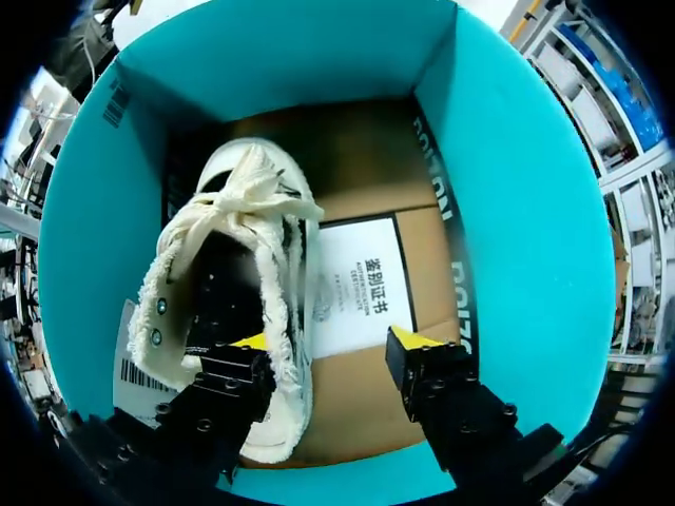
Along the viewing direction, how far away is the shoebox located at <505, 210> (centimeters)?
It's 12.1 centimeters away.
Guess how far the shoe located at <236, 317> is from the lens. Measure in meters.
The camera is 0.111 meters from the shoe located at <236, 317>.
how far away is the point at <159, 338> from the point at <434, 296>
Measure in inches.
Around 8.3 inches, point to point.
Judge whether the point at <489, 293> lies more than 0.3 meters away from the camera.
no
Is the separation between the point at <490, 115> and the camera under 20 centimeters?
yes
